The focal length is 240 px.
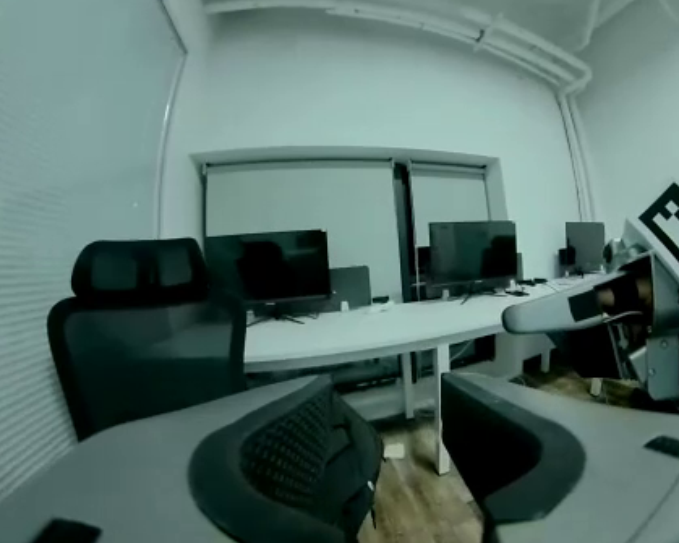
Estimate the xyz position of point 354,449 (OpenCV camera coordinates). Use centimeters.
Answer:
(1.5, 32.4, 39.7)

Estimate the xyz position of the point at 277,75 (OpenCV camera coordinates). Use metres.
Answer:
(-0.517, -1.432, 1.534)

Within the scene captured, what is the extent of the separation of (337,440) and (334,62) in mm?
2242

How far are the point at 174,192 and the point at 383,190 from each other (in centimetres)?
138.1

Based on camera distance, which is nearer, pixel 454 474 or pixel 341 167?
pixel 454 474

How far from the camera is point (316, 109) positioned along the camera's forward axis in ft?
5.095

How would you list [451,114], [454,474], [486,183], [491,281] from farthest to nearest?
[486,183] → [451,114] → [491,281] → [454,474]

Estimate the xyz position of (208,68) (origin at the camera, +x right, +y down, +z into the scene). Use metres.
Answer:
(-1.084, -1.510, 1.493)

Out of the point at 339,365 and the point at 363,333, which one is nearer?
the point at 363,333

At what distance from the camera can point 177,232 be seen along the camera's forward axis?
137.6cm

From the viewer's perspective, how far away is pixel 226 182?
5.488 ft

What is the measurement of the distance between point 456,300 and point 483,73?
7.131ft

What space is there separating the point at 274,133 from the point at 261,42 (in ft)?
3.011

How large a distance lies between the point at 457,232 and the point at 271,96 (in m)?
1.599

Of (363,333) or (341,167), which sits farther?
(341,167)

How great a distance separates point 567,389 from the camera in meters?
1.268

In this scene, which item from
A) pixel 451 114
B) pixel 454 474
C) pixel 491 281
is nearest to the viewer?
pixel 454 474

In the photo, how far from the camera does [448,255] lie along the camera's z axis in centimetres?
137.1

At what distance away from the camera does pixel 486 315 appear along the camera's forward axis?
1.034 metres

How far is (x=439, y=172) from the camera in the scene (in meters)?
1.820

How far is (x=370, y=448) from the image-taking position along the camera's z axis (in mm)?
391

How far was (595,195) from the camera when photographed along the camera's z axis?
1665mm

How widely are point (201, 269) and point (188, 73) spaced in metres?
1.553
